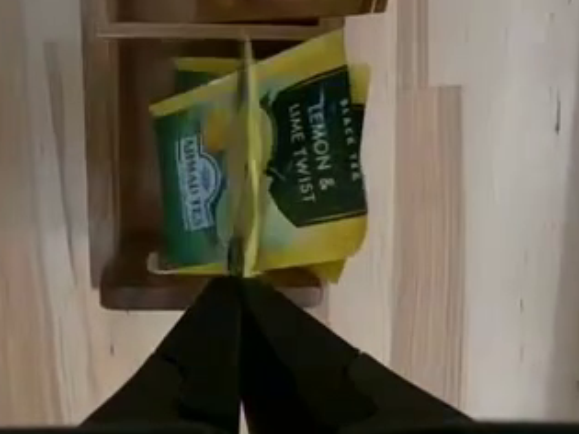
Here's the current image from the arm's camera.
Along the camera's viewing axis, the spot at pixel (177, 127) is 19 cm out.
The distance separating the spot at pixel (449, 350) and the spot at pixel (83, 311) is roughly 16 cm.
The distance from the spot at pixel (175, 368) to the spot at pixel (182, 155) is 13 cm.
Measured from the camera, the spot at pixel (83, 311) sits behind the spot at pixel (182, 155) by 5 cm.
